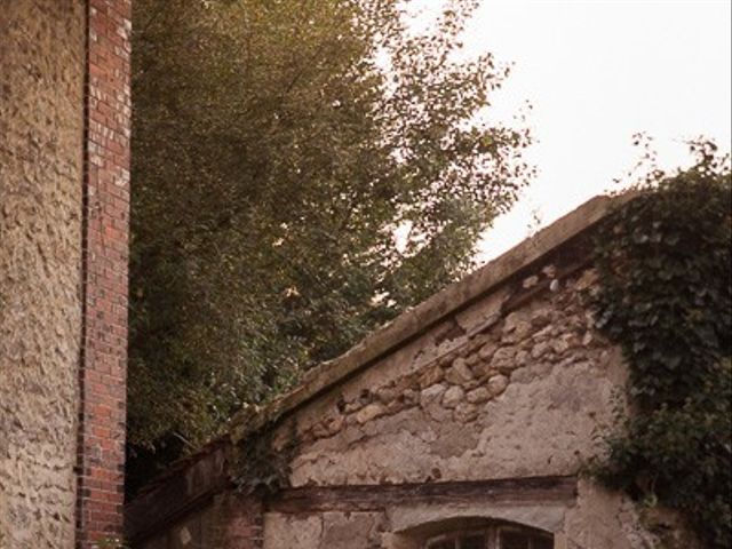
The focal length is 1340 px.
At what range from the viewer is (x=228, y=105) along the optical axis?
14594mm

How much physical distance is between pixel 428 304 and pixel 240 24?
21.6ft

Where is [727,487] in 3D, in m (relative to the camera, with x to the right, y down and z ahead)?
(2.20, 1.30, 8.11)

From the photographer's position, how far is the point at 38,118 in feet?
31.2

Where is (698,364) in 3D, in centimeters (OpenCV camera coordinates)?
(207, 56, 832)

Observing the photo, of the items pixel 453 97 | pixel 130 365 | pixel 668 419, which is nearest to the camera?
pixel 668 419

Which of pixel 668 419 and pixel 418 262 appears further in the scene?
pixel 418 262

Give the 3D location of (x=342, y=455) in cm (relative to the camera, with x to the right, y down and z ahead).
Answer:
(-18, 137, 1009)

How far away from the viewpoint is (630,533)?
329 inches

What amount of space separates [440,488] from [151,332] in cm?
542

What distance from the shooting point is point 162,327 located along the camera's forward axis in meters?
14.1

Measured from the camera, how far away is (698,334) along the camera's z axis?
27.3 feet

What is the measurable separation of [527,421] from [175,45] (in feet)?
23.5

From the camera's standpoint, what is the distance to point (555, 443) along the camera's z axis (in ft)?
29.0

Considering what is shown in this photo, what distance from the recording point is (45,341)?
9359 mm

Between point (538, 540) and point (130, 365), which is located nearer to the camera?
point (538, 540)

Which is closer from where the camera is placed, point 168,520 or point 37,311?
point 37,311

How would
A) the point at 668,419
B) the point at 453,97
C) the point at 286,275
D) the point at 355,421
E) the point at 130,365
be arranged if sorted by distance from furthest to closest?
the point at 453,97 > the point at 286,275 > the point at 130,365 > the point at 355,421 > the point at 668,419

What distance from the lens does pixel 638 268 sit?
856 cm

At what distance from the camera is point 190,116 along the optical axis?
568 inches

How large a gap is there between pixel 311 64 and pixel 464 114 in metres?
4.43

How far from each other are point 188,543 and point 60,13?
14.2ft

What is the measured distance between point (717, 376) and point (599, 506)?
112 cm
